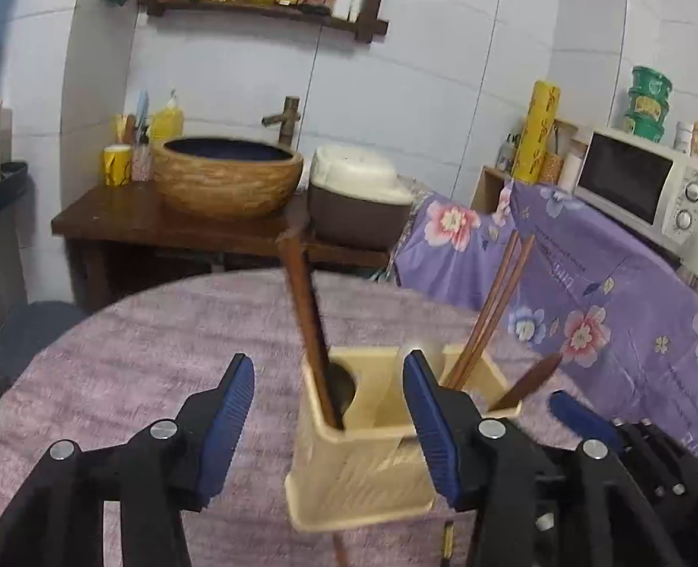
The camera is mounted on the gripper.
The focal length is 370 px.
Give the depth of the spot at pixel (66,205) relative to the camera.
roughly 0.677m
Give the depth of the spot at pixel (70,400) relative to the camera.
roughly 0.287m
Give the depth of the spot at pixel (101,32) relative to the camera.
roughly 0.593m
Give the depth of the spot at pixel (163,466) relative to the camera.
roughly 0.065m
